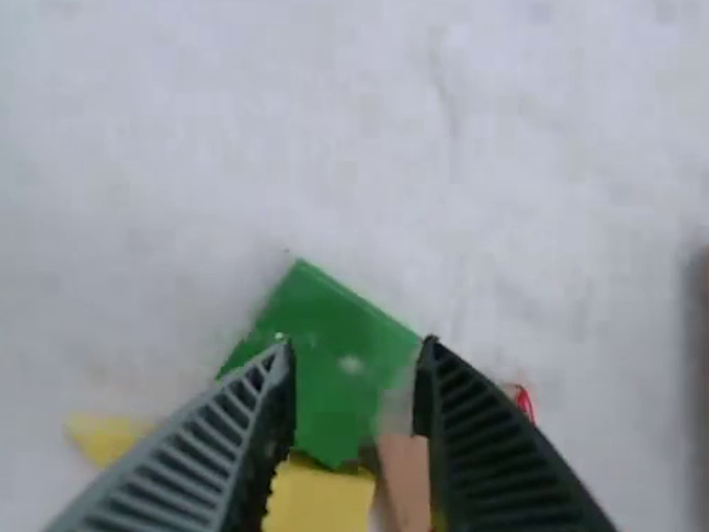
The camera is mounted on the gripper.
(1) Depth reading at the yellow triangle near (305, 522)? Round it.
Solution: Approx. 15 cm.
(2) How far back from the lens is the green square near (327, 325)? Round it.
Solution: Approx. 15 cm.
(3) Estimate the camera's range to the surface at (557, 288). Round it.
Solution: Approx. 15 cm.
